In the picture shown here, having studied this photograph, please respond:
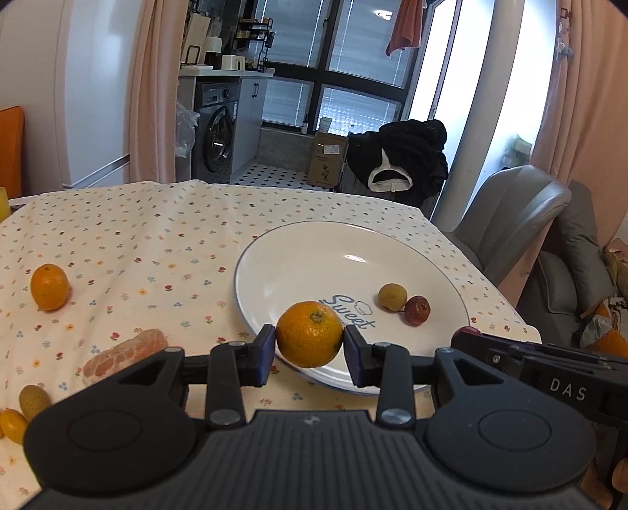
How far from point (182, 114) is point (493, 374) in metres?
1.45

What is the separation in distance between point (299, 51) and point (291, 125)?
2.433 ft

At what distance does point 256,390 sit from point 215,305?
3.41 inches

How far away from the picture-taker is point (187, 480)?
0.04m

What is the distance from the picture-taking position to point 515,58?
73.4 cm

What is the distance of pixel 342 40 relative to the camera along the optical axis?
2.05 metres

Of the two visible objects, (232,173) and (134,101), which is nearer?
(134,101)

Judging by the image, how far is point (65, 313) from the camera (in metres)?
0.18

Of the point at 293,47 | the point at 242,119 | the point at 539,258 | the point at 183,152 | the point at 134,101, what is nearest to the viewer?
the point at 134,101

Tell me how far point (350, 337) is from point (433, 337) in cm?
14.6

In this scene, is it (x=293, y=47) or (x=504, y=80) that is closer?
(x=504, y=80)

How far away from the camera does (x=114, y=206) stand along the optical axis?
0.34 m

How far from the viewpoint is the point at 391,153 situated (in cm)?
107.3

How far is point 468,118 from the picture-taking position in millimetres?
1013

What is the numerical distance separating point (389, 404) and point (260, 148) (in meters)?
2.83

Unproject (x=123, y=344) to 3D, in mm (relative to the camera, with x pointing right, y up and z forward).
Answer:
(-134, -59, 172)

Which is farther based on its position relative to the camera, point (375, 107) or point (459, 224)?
point (375, 107)

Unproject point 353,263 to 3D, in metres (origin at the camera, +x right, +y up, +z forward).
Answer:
(0.044, -0.002, 0.305)

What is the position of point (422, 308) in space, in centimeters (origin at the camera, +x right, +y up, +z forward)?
(10.1, -4.2, 25.0)

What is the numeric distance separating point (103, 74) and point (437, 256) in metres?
1.06

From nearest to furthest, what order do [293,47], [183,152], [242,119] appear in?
[183,152] → [242,119] → [293,47]

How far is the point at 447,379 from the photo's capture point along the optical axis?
0.07 metres

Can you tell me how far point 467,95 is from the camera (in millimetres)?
1061
